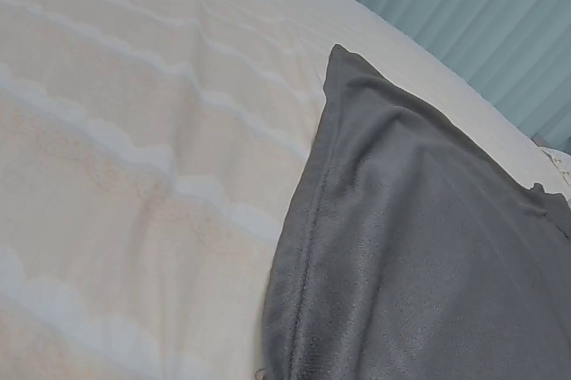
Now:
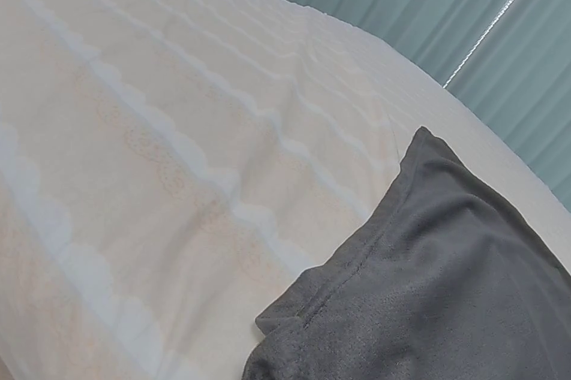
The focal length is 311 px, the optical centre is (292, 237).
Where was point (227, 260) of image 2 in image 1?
[188, 243]
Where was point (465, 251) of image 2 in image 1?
[403, 167]
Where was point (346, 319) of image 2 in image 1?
[315, 266]
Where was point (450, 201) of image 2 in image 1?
[380, 119]
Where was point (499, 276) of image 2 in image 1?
[438, 183]
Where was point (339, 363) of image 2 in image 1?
[321, 309]
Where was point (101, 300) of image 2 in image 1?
[83, 328]
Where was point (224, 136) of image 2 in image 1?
[142, 107]
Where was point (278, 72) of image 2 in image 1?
[177, 17]
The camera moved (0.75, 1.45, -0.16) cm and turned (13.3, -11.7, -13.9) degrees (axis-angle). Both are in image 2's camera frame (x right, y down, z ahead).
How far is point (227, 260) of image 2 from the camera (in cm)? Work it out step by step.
Match in image 1: (188, 243)
Lens distortion: small
Corrected for the turn = (188, 243) rotated by (-13.3, 11.7, 13.9) degrees = (246, 297)
Disparity in y = 297 − 260 = 37 px
Pixels from centre = 297 − 237 = 60 px
Depth = (focal length × move down − pixels from centre × move ahead) ÷ disparity = (311 × 1.45 − 60 × (-0.16)) ÷ 37 = (450.95 − (-9.6)) ÷ 37 = 460.55 ÷ 37 = 12.4 cm
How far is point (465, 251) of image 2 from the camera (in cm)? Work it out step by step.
Match in image 1: (403, 167)
Lens distortion: too large to triangulate
Depth ≈ 21.9 cm
